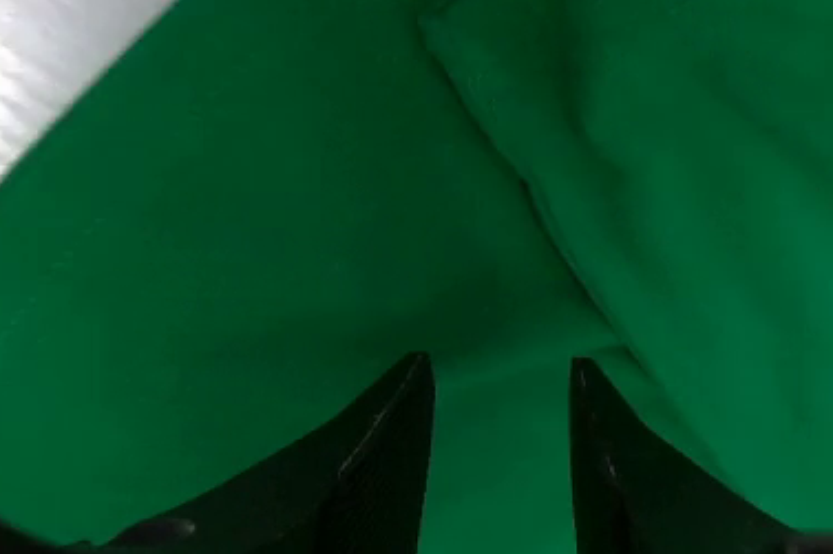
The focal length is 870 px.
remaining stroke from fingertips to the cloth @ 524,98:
5.5 cm.
